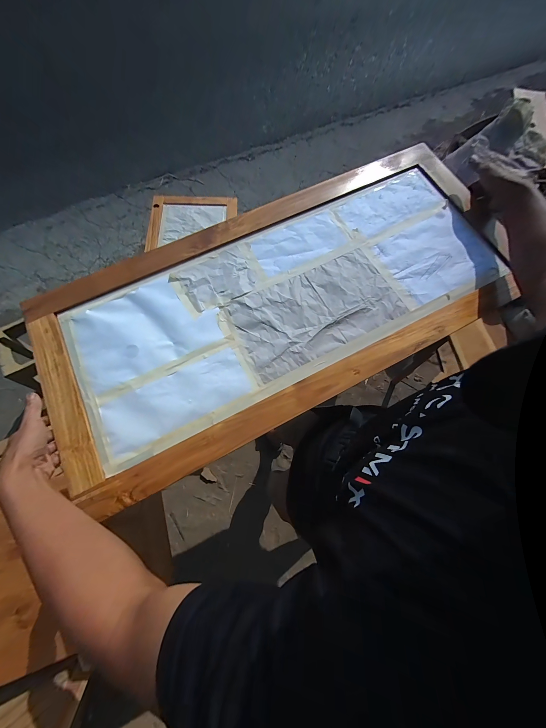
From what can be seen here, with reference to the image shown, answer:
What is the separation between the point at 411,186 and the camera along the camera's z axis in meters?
0.599

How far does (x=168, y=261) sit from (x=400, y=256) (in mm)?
518

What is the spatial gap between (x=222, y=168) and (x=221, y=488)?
2.336 m

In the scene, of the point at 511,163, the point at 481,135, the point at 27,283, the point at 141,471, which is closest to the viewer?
the point at 141,471

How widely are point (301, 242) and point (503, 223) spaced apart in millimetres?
452

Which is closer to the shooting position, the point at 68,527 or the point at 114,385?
the point at 68,527

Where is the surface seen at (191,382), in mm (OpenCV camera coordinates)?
(-158, 36, 473)

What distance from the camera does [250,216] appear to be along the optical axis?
57.2 cm

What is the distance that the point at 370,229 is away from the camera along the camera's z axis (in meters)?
0.568

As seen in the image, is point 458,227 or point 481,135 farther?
point 481,135

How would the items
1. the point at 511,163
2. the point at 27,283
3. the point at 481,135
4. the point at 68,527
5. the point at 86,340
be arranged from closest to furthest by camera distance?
the point at 68,527 → the point at 86,340 → the point at 511,163 → the point at 481,135 → the point at 27,283

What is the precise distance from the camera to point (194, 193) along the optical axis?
1968 mm

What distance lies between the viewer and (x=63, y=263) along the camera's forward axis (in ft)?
5.288

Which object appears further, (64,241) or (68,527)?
(64,241)

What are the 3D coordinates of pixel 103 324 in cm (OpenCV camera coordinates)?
(-34.5, -8.0, 49.8)

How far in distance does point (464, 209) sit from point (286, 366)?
1.878 feet

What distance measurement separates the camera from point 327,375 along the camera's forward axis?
1.561 ft

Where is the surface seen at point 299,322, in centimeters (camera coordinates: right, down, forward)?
(5.6, -8.6, 50.5)

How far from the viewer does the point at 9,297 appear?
1493mm

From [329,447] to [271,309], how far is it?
0.293 m

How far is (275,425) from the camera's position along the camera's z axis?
17.58 inches

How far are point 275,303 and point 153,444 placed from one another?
358 millimetres

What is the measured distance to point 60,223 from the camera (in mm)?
1731
